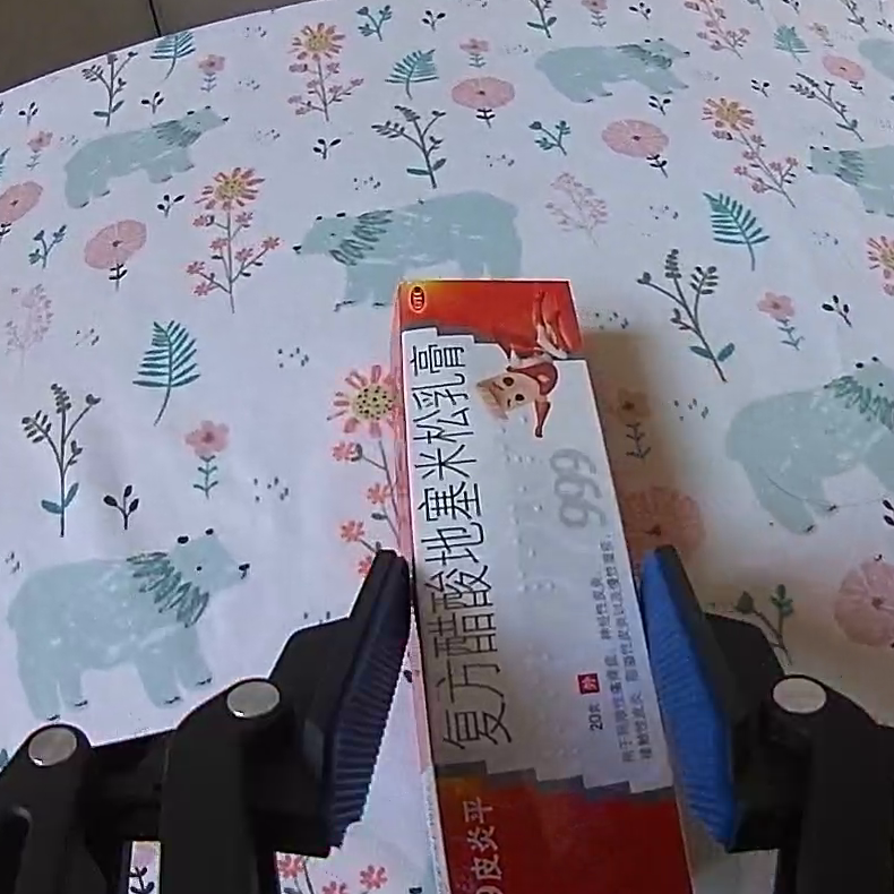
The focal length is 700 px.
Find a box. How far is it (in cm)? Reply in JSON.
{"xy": [543, 745], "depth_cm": 10.5}
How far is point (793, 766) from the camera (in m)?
0.07
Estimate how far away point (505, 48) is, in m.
0.26
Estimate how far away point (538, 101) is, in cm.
23.8
